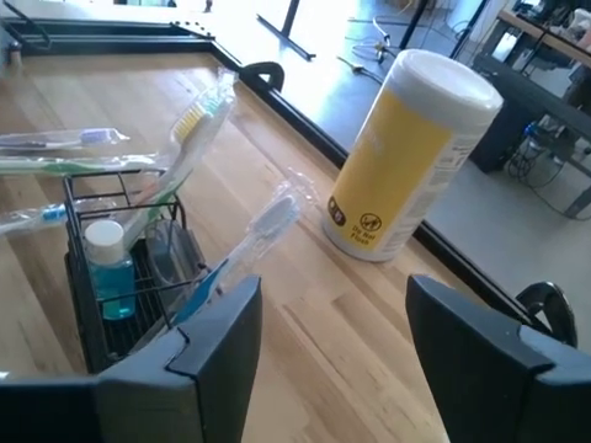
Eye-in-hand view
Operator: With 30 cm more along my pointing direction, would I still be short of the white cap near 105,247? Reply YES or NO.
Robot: NO
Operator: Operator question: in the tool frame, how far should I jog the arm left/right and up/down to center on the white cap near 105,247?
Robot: Left: 13.6 cm, then down: 4.8 cm
